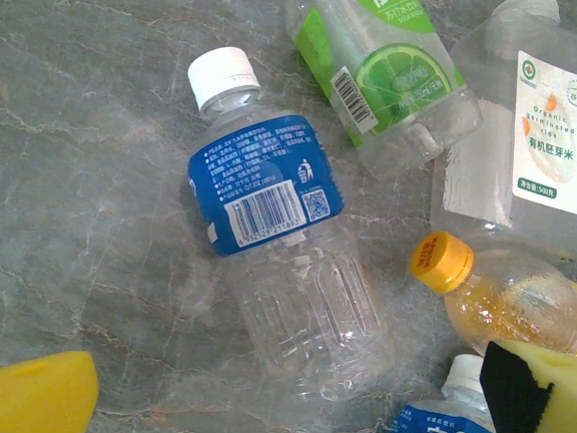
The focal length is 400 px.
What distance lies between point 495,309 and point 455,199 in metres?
0.064

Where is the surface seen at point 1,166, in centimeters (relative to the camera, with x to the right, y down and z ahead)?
(-13.5, -2.3, 18.2)

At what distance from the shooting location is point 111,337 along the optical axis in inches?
7.40

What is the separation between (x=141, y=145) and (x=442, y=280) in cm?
17.0

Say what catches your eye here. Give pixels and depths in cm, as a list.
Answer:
- blue-labelled bottle (268, 236): 15.7 cm

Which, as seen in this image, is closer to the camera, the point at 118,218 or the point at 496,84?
the point at 118,218

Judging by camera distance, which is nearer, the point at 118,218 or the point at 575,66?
the point at 118,218

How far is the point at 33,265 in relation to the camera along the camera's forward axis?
0.181 metres

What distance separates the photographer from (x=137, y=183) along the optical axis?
20.0cm

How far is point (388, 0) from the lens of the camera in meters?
0.194

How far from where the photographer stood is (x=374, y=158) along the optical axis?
0.220 meters

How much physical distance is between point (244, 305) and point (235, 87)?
9.6 cm

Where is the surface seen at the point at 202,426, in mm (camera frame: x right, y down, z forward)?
(-43, 105, 196)

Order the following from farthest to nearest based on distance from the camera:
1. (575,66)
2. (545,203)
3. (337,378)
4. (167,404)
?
(575,66), (545,203), (167,404), (337,378)

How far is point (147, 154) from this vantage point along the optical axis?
204 millimetres

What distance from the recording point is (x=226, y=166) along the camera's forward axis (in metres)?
0.158

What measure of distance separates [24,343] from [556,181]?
285mm

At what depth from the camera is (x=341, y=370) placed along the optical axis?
0.514 ft
